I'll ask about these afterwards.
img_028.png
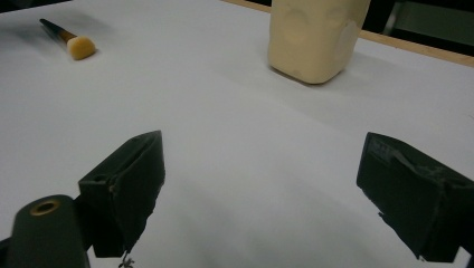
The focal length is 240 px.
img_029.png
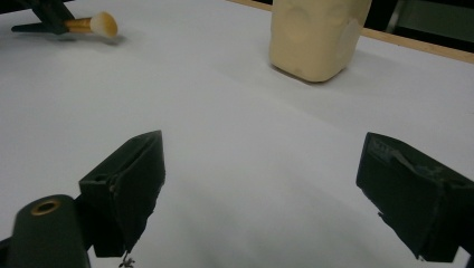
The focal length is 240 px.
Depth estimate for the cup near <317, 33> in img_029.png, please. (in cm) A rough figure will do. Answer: 23
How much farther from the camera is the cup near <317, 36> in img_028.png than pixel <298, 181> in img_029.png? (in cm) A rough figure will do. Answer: 5
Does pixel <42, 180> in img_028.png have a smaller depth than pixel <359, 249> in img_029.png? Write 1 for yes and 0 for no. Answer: 0
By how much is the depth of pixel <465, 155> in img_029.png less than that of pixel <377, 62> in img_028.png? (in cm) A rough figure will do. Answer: 13
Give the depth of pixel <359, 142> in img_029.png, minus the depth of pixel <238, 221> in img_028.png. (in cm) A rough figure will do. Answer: 5
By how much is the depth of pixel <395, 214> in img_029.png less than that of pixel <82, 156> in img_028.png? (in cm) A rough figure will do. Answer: 12
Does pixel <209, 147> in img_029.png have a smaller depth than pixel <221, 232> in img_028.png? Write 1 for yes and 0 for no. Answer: 0
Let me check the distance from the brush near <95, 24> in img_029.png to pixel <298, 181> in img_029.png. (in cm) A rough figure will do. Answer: 33
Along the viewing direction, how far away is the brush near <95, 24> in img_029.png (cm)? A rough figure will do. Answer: 33
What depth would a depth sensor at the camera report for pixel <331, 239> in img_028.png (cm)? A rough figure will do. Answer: 15
